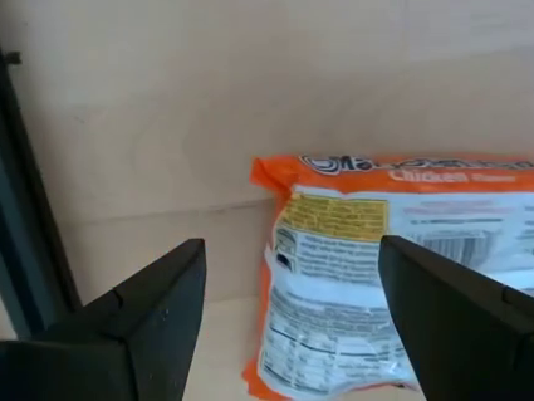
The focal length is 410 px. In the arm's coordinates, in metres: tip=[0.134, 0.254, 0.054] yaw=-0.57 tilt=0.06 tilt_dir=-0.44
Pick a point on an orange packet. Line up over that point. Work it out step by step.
Orange packet: at (347, 278)
Where the gripper would land: (277, 206)
Error right in the image ≈ 0.021 m
Error up in the image ≈ -0.020 m
Image right, in the arm's axes = (cos(yaw), sin(yaw)) = (cos(-0.57), sin(-0.57)) = (0.842, -0.540)
Image up, in the arm's axes = (-sin(yaw), cos(yaw)) = (0.540, 0.842)
Move = error right · image right + error up · image up = 0.021 · (0.842, -0.540) + (-0.020) · (0.540, 0.842) = (0.007, -0.028) m
Target = tip + move = (0.134, 0.254) + (0.007, -0.028) = (0.141, 0.226) m
Distance to move = √(0.007² + (-0.028)²) = 0.029 m
Already lined up (within 0.02 m)? 0.029 ≥ 0.02, so no
